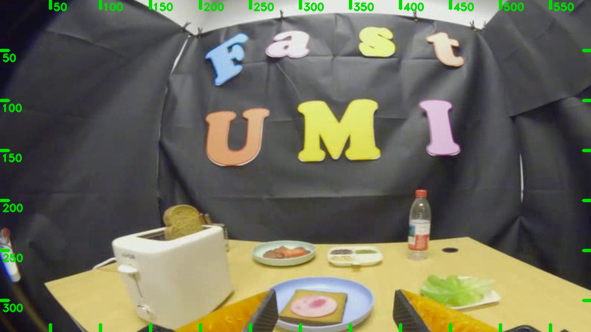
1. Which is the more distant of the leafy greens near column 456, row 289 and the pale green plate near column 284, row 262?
the pale green plate
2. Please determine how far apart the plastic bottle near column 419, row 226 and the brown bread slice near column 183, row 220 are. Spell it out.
fifty-eight centimetres
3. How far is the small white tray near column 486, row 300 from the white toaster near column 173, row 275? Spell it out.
fifty-two centimetres
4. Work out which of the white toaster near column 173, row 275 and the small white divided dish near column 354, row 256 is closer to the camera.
the white toaster
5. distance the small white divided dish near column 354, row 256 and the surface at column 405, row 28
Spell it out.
one hundred thirty-four centimetres
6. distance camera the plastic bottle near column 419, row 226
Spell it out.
fifty-eight centimetres
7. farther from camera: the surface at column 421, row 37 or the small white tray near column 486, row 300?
the surface at column 421, row 37
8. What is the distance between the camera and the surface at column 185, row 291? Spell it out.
twenty-eight centimetres
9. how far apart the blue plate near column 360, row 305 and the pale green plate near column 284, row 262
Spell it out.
thirty centimetres
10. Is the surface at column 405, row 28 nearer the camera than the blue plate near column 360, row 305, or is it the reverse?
the blue plate near column 360, row 305
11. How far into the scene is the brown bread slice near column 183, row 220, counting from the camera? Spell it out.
thirty-eight centimetres
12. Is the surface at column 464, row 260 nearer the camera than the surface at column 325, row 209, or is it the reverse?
the surface at column 464, row 260
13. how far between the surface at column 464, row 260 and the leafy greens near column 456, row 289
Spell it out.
twenty-seven centimetres
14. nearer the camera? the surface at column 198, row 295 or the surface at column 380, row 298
the surface at column 198, row 295
